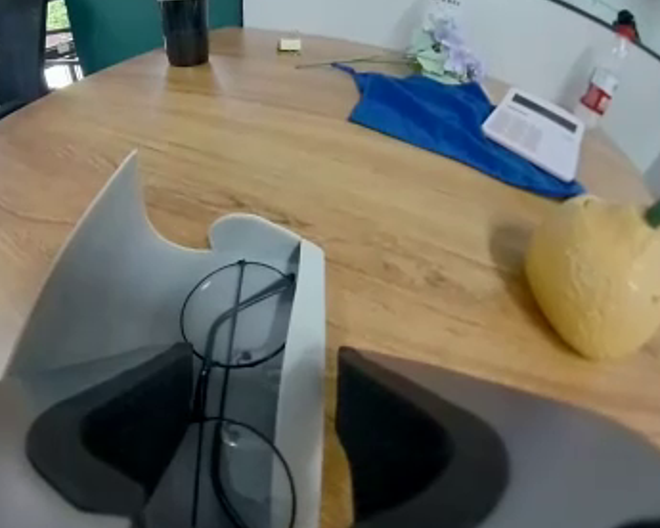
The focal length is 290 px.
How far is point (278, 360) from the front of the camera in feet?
0.412

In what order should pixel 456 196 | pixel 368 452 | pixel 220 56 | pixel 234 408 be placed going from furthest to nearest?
1. pixel 220 56
2. pixel 456 196
3. pixel 234 408
4. pixel 368 452

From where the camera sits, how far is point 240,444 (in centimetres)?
10.3

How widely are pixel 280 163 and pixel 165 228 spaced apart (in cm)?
10.4

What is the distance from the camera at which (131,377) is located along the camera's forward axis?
0.209 ft

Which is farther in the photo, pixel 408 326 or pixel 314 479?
pixel 408 326

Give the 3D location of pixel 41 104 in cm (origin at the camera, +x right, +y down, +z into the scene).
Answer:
(-37.3, -20.1, 22.5)

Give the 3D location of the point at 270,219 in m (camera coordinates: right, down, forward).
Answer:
(-0.036, -0.028, 0.177)

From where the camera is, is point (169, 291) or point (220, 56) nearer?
point (169, 291)

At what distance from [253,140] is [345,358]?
0.675ft

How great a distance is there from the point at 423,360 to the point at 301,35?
0.717 meters

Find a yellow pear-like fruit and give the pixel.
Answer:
(601, 280)

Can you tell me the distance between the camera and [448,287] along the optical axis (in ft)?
0.558

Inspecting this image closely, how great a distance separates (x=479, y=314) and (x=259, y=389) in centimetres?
12.2

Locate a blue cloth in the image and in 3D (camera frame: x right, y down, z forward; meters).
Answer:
[454,119], at (0.145, -0.155, 0.299)

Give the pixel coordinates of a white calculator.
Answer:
(530, 129)

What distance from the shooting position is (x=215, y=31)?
1.741 ft

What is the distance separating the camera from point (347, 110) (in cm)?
30.0

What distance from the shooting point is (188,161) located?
0.198 meters

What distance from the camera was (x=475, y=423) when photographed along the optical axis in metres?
0.056
